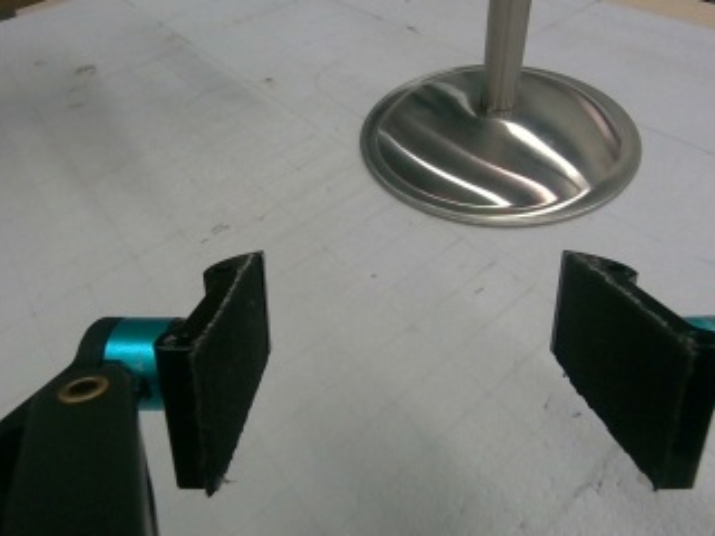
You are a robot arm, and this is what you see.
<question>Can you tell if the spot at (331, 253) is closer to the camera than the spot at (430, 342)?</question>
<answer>no</answer>
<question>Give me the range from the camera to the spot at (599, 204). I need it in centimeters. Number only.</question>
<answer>21.9</answer>
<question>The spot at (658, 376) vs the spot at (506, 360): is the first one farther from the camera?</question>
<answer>no</answer>
